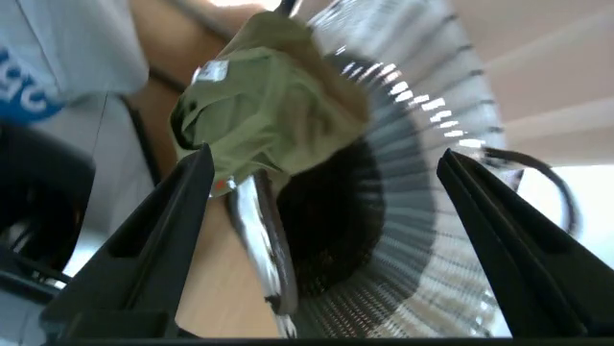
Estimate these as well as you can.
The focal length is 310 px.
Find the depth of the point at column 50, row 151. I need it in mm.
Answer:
421 millimetres
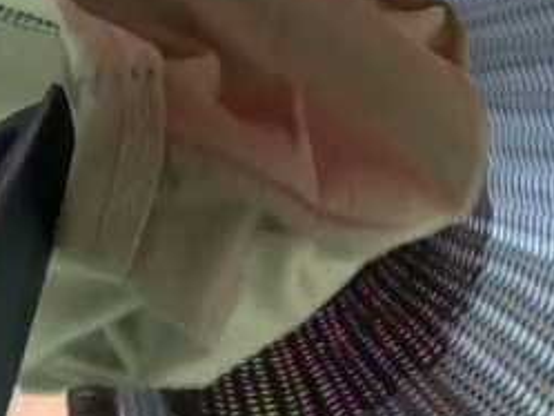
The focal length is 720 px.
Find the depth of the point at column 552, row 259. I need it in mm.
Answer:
457 millimetres
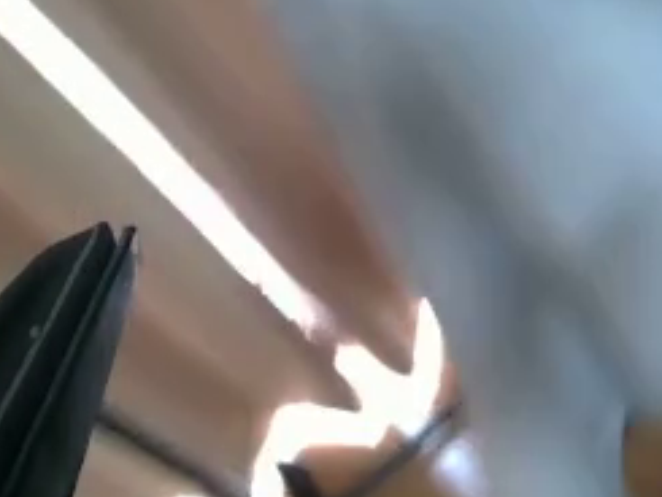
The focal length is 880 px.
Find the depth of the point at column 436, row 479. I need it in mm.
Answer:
1125 millimetres
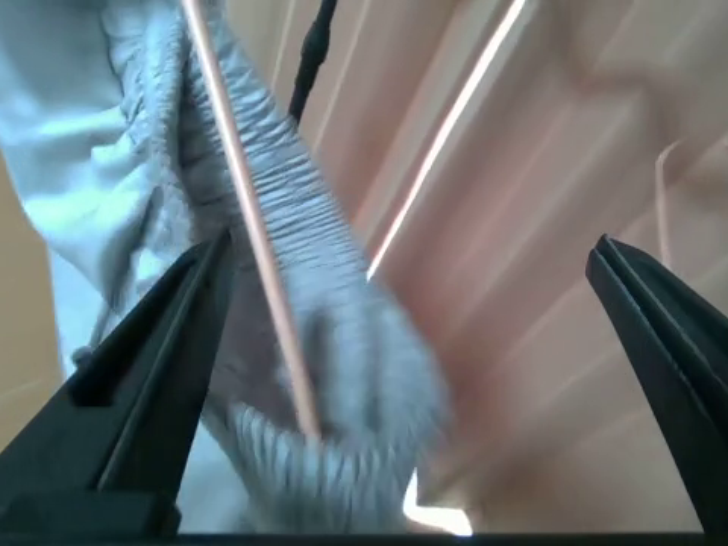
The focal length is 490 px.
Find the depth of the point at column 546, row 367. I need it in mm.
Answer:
769 millimetres
